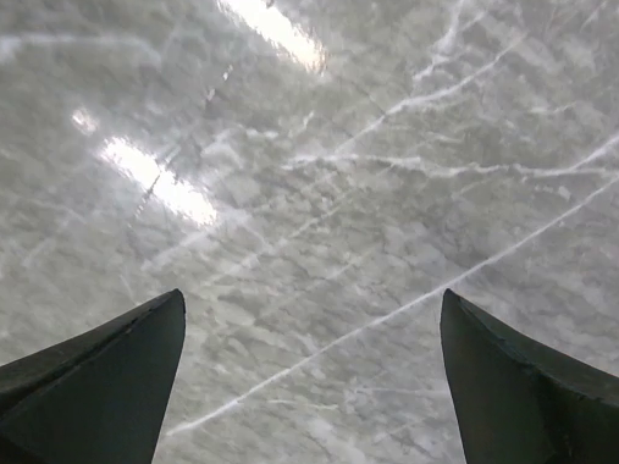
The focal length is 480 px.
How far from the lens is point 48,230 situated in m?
0.31

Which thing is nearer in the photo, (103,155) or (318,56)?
(318,56)

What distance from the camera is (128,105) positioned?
28.6 centimetres

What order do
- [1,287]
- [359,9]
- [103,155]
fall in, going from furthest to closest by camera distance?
1. [1,287]
2. [103,155]
3. [359,9]

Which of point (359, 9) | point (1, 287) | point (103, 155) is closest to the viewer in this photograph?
point (359, 9)

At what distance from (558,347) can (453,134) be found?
14.9 cm

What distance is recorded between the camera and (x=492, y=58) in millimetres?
263

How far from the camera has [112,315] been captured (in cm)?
31.4

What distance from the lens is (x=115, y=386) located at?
0.338 feet

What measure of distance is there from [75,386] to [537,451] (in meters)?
0.08

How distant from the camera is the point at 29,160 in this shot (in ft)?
0.98

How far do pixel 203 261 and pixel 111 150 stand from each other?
86mm

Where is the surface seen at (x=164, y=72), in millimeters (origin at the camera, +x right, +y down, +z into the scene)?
(-83, -91, 280)

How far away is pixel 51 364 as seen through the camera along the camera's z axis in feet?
0.29

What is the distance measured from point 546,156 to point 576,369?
0.22 metres

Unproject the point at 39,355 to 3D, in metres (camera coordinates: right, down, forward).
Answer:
(-0.054, 0.025, 0.096)

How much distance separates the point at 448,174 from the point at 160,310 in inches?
7.83

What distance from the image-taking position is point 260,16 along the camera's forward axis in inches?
10.61

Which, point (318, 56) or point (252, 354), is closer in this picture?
point (318, 56)

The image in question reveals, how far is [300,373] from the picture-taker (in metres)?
0.31

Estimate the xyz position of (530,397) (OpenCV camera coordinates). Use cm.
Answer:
(3.8, 2.9, 8.1)

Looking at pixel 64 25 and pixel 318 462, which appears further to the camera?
pixel 318 462

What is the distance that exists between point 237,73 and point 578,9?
190 mm
